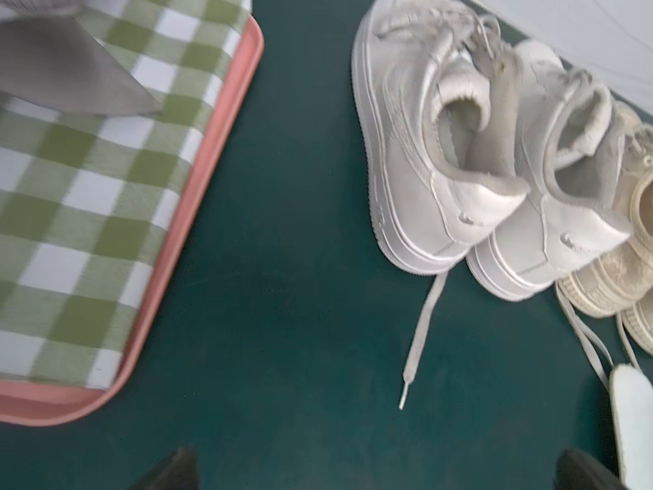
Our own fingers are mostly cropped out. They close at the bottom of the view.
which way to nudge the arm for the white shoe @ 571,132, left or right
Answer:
I'd say right.
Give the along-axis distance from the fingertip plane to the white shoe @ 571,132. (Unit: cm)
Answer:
The white shoe @ 571,132: 23.4 cm.
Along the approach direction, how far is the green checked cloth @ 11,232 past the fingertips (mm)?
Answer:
119 mm.
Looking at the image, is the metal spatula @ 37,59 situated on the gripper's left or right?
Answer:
Left, that's it.
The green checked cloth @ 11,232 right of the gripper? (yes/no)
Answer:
no
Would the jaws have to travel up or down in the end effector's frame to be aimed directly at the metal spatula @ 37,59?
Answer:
It's up.
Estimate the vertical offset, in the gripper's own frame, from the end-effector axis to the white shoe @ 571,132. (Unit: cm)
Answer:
It's 4.7 cm up in the gripper's frame.
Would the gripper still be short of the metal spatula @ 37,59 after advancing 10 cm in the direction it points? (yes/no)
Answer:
yes
